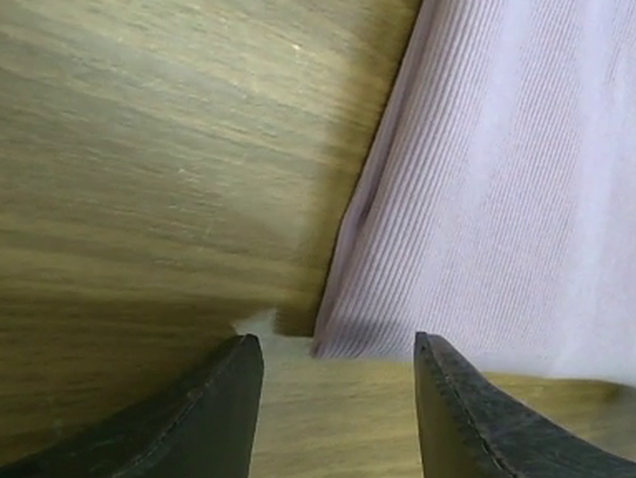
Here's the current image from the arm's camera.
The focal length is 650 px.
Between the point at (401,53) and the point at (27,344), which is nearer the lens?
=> the point at (27,344)
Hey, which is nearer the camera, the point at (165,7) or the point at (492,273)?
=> the point at (165,7)
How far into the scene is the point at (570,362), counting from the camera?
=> 9.5 inches
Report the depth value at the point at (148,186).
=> 5.1 inches
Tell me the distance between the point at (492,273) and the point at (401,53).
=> 2.9 inches
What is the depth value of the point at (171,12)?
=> 4.8 inches
